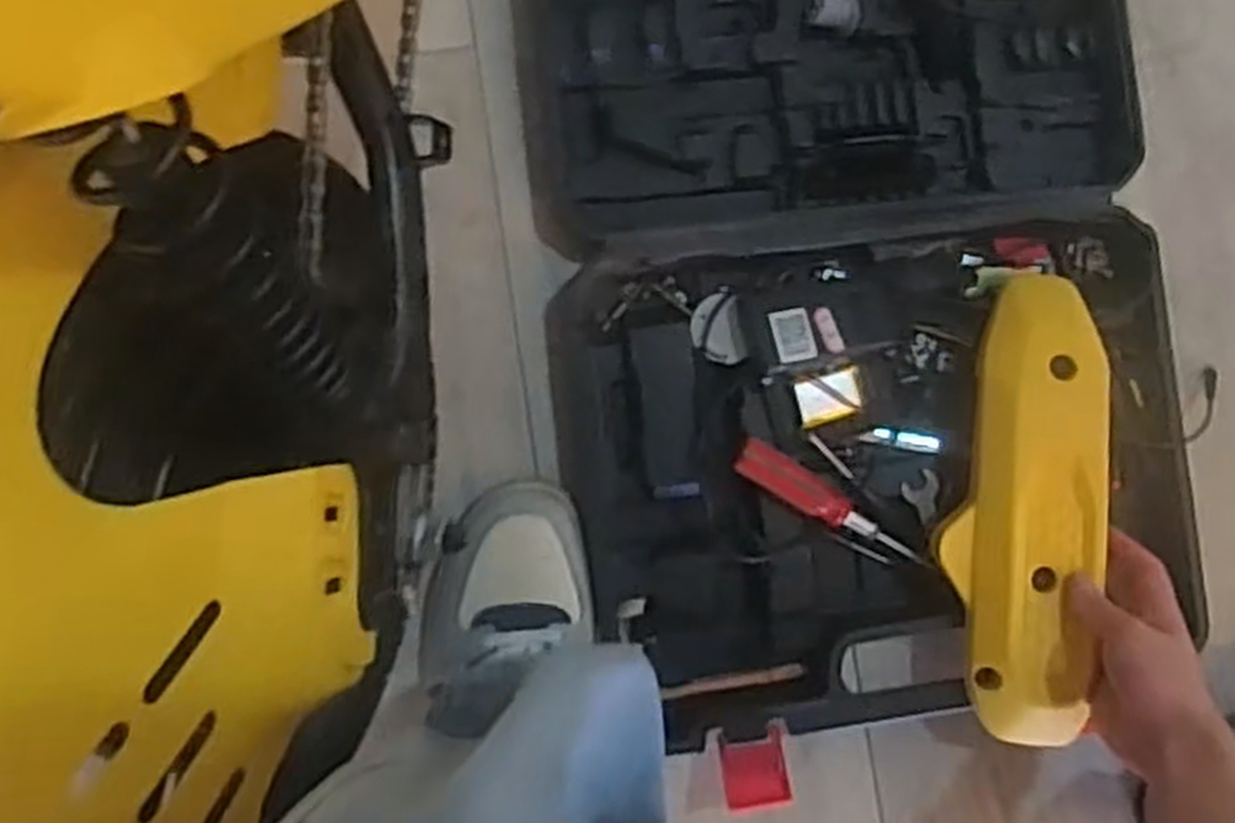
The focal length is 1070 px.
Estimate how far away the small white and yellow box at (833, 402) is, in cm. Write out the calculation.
Edge pixels: (797, 408), (861, 388)
Real size ≈ 4.6 cm
Size in pixels = sqrt((861 - 797)^2 + (408 - 388)^2) = 67 px
Depth = focal length * real size / size in pixels = 1070 * 4.6 / 67 = 73.5 cm
